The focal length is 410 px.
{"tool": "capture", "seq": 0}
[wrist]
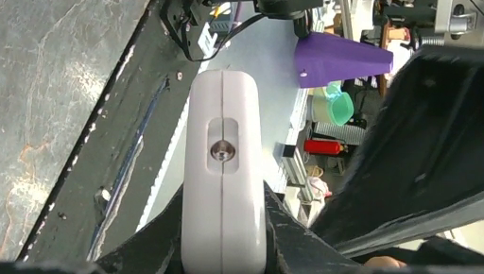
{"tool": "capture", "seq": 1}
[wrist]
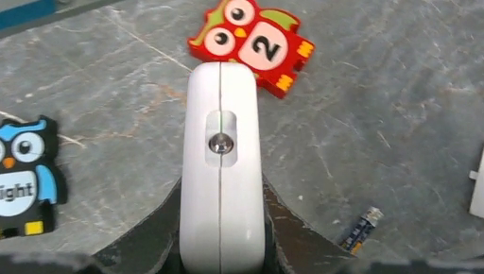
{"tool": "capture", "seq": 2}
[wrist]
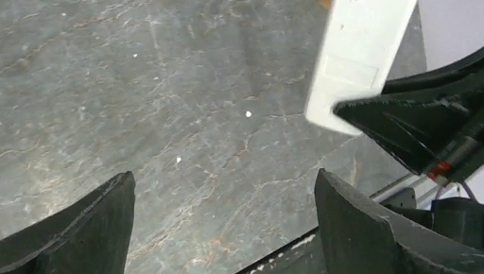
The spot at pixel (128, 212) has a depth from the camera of 14.0 cm.
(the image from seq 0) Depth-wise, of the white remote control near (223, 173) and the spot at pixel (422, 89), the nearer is the white remote control near (223, 173).
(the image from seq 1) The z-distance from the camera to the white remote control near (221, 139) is 8.7 cm.
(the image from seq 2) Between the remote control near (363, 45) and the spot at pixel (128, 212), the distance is 21.5 cm.
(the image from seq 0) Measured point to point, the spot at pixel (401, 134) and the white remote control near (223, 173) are 8.6 cm apart.
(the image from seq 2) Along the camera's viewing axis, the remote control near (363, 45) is 29.0 cm out.
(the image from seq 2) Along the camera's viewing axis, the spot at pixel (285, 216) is 45.5 cm out.
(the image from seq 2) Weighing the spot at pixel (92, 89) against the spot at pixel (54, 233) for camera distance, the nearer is the spot at pixel (54, 233).
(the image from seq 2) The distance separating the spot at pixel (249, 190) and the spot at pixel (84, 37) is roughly 21.6 cm.
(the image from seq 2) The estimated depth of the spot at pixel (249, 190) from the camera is 42.0 cm.
